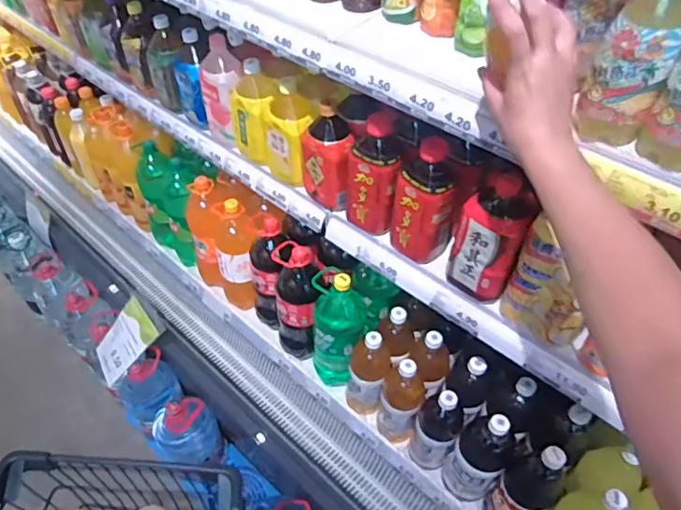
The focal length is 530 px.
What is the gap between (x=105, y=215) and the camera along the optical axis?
160.9 centimetres

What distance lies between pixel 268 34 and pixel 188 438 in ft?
3.116

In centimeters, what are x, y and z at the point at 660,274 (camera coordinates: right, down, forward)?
(22.9, 1.6, 41.1)

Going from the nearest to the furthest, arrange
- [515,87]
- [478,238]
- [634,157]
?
[515,87], [634,157], [478,238]

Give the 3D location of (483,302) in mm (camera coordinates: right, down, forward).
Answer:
(218, 76, 850)

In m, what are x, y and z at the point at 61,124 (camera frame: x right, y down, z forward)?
(-0.845, -0.392, 1.531)

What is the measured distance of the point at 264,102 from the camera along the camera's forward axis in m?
0.968

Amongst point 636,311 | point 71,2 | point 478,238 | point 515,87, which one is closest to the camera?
point 636,311

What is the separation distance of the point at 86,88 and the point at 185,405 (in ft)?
3.345

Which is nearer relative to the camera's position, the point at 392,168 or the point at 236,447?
the point at 392,168

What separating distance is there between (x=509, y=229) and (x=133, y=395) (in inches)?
40.82

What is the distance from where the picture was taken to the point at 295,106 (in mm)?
922

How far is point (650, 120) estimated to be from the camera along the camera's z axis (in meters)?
0.557

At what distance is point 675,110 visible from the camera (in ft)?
1.728

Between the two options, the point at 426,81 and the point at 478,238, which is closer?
the point at 426,81

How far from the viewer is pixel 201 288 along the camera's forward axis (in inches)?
53.40

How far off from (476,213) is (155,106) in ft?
2.684

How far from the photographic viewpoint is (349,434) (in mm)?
1164

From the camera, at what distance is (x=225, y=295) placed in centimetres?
131.0

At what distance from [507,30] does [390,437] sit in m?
0.846

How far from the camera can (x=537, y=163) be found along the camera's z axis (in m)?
0.499

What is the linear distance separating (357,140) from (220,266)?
52.4 centimetres

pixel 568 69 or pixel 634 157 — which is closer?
pixel 568 69
